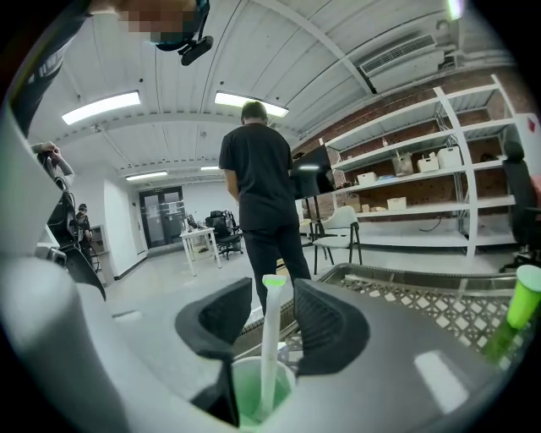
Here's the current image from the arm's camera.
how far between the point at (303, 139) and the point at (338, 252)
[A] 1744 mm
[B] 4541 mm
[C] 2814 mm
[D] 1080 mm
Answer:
[C]
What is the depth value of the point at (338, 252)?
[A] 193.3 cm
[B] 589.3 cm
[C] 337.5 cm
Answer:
[A]
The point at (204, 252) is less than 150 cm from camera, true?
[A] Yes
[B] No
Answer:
[B]
